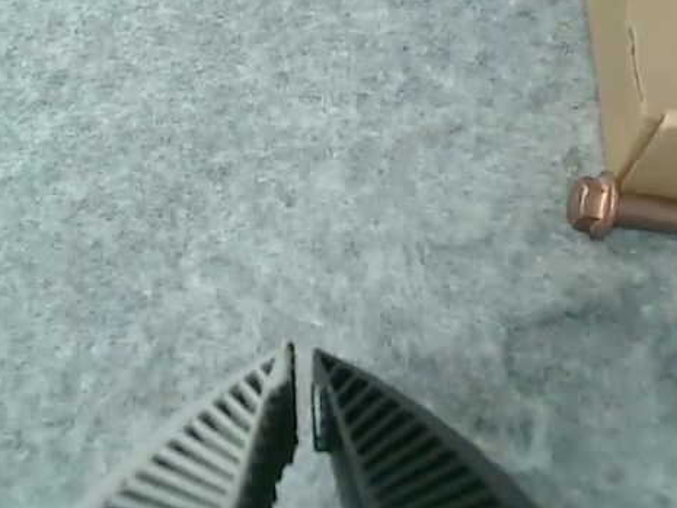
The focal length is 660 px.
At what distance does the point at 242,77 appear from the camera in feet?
0.784

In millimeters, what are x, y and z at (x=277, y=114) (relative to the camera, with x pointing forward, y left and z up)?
(229, 21, 49)

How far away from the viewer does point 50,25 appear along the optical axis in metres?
0.261

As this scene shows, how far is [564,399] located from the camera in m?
0.173

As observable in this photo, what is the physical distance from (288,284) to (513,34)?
0.417 ft

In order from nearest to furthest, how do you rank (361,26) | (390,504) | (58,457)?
1. (390,504)
2. (58,457)
3. (361,26)

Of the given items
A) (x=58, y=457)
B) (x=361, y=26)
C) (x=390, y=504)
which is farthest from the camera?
(x=361, y=26)

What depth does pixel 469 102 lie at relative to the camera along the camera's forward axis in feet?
0.739

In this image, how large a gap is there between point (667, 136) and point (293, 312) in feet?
0.369

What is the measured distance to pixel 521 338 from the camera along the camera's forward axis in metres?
0.182

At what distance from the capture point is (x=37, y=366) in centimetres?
19.2

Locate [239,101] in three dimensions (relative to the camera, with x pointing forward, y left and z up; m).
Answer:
(0.234, 0.035, 0.054)

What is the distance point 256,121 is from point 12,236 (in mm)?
86

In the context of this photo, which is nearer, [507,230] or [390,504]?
[390,504]

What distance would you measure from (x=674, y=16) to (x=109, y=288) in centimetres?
21.8

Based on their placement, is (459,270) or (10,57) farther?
(10,57)

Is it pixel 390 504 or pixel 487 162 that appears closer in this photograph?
pixel 390 504

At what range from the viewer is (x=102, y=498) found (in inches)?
3.34

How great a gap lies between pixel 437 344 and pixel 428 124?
0.079m

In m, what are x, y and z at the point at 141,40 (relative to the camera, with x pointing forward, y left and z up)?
(0.252, 0.074, 0.081)

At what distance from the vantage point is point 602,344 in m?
0.180

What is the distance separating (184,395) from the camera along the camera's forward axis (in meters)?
0.184

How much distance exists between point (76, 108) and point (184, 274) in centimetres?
8.2
